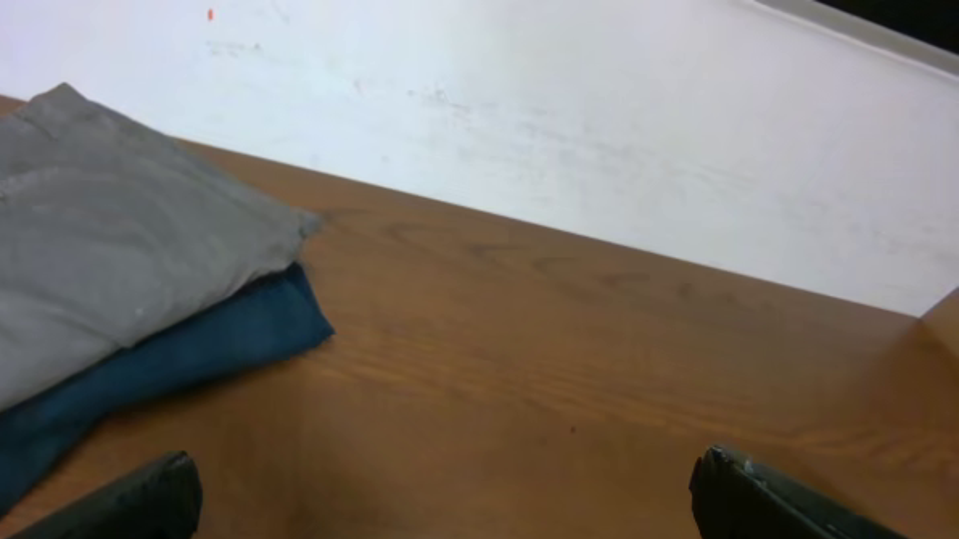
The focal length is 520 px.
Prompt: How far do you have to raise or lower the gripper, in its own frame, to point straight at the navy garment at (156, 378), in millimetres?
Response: It's 127 millimetres down.

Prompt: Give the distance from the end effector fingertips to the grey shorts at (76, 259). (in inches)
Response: Around 12.5 inches to the grey shorts at (76, 259).

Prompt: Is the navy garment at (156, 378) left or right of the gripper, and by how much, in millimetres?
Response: That's 188 millimetres left.

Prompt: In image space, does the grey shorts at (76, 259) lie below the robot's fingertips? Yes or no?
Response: No.

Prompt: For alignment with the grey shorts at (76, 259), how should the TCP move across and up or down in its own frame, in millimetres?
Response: It's 225 millimetres left and 49 millimetres down.

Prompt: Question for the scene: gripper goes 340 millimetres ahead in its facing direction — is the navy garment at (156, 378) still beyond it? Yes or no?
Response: No.

